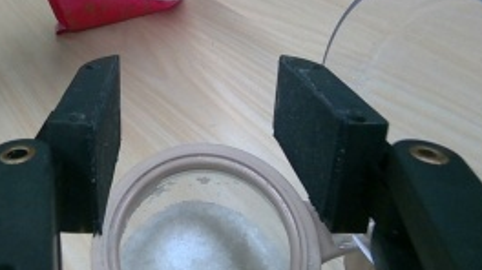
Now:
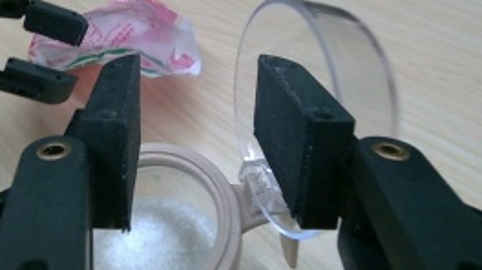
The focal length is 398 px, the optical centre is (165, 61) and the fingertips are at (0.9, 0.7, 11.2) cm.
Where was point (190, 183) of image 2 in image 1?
[247, 191]
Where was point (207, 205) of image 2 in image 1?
[264, 217]
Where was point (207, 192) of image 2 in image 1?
[271, 206]
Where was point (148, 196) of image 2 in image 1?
[192, 201]
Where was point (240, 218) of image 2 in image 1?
[318, 245]
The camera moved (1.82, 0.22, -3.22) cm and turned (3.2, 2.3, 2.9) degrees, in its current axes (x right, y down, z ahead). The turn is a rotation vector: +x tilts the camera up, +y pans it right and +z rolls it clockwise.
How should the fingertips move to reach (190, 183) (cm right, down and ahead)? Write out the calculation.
In image 1: (247, 191)
Lens distortion: small
Corrected for the turn = (247, 191) rotated by (-3.2, -2.3, -2.9) degrees = (239, 211)
Disparity in x = 239 - 190 = 49 px
Pixels from centre = 239 - 165 = 74 px
Depth = (focal length · move right - pixels from centre · move ahead) / disparity = (398 · 1.82 - 74 · (-3.22)) / 49 = (724.36 - (-238.28)) / 49 = 962.64 / 49 = 19.6 cm
Right of the camera = (x - centre x) · depth / focal length = (190 - 165) · 19.6 / 398 = 1.2 cm
Down from the camera = (y - centre y) · depth / focal length = (183 - 61) · 19.6 / 398 = 6.0 cm
From the fingertips = (right, down, depth) - fingertips = (1.2, 6.0, 19.6) - (0.9, 0.7, 11.2) = (0.3, 5.3, 8.4) cm
Would closing now pinch that exact spot? no
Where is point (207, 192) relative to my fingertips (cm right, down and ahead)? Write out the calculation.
In image 1: (271, 206)
Lens distortion: small
Corrected for the turn = (271, 206) rotated by (-3.2, -2.3, -2.9) degrees = (264, 225)
Disparity in x = 264 - 207 = 57 px
Pixels from centre = 264 - 165 = 99 px
Depth = (focal length · move right - pixels from centre · move ahead) / disparity = (398 · 1.82 - 99 · (-3.22)) / 57 = (724.36 - (-318.78)) / 57 = 1043.14 / 57 = 18.3 cm
Right of the camera = (x - centre x) · depth / focal length = (207 - 165) · 18.3 / 398 = 1.9 cm
Down from the camera = (y - centre y) · depth / focal length = (192 - 61) · 18.3 / 398 = 6.0 cm
From the fingertips = (right, down, depth) - fingertips = (1.9, 6.0, 18.3) - (0.9, 0.7, 11.2) = (1.0, 5.3, 7.1) cm
Would closing now pinch that exact spot? no
